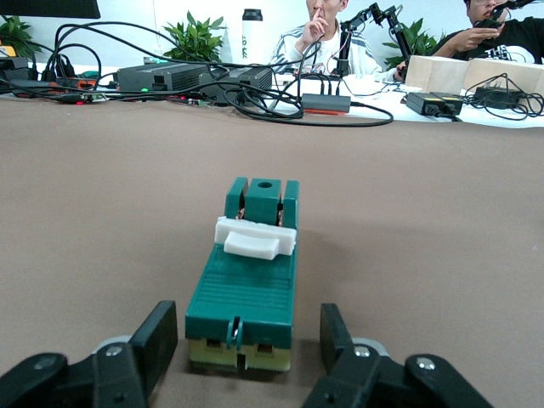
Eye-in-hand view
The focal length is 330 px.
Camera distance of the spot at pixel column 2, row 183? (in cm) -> The estimated depth of the spot at pixel column 2, row 183 from the camera is 29.8 centimetres.
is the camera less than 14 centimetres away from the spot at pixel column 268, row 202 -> No
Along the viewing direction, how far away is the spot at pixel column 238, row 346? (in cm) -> Seen from the camera, the spot at pixel column 238, row 346 lies at a depth of 12.8 centimetres.
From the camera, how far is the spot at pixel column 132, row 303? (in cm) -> Looking through the camera, the spot at pixel column 132, row 303 is about 17.5 centimetres away.
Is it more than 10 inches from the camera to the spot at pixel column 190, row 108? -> Yes
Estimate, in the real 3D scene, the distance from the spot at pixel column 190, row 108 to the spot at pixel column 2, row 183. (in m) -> A straight line from the spot at pixel column 190, row 108 to the spot at pixel column 2, row 183 would be 0.360 metres long.
